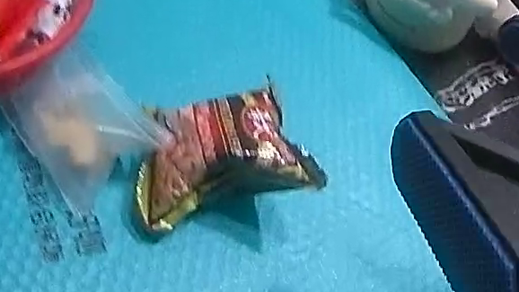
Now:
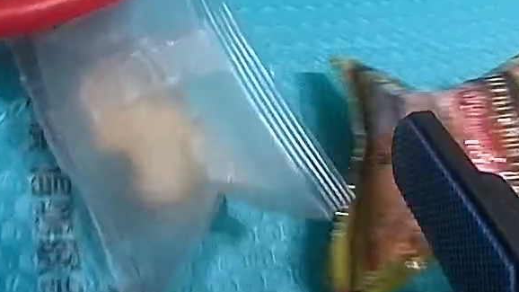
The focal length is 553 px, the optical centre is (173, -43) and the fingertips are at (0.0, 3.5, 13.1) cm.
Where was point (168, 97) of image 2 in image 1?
[82, 114]
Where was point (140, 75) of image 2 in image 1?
[67, 106]
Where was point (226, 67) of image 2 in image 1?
[104, 92]
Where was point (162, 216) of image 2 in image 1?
[87, 172]
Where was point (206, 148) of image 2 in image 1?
[104, 135]
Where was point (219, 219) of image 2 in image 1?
[115, 170]
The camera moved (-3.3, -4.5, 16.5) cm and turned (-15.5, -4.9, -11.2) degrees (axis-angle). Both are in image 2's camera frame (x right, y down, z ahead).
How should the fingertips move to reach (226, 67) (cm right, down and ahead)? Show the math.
In image 1: (104, 92)
Lens distortion: small
Corrected for the turn = (104, 92) rotated by (15.5, 4.9, 11.2) degrees = (143, -71)
Disparity in y = -71 - 67 = -138 px
Pixels from centre = -71 - (-43) = -28 px
Depth = (focal length · move down - pixels from centre · move ahead) / disparity = (553 · (-4.5) - (-28) · 16.5) / (-138) = (-2488.5 - (-462)) / (-138) = -2026.5 / (-138) = 14.7 cm
Right of the camera = (x - centre x) · depth / focal length = (226 - 173) · 14.7 / 553 = 1.4 cm
Down from the camera = (y - centre y) · depth / focal length = (67 - (-43)) · 14.7 / 553 = 2.9 cm
Offset = (right, down, depth) - fingertips = (1.4, 2.9, 14.7) - (0.0, 3.5, 13.1) = (1.4, -0.6, 1.6) cm
Would closing now pinch that exact spot? no
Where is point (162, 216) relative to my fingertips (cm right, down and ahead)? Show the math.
In image 1: (87, 172)
Lens distortion: large, but it has little effect on this depth
Corrected for the turn = (87, 172) rotated by (15.5, 4.9, 11.2) degrees = (115, -2)
Disparity in y = -2 - 216 = -218 px
Pixels from centre = -2 - (-43) = 41 px
Depth = (focal length · move down - pixels from centre · move ahead) / disparity = (553 · (-4.5) - 41 · 16.5) / (-218) = (-2488.5 - 676.5) / (-218) = -3165 / (-218) = 14.5 cm
Right of the camera ≈ -0.3 cm
Down from the camera ≈ 7.4 cm
Offset = (right, down, depth) - fingertips = (-0.3, 7.4, 14.5) - (0.0, 3.5, 13.1) = (-0.3, 3.9, 1.4) cm
Would closing now pinch that exact spot? no
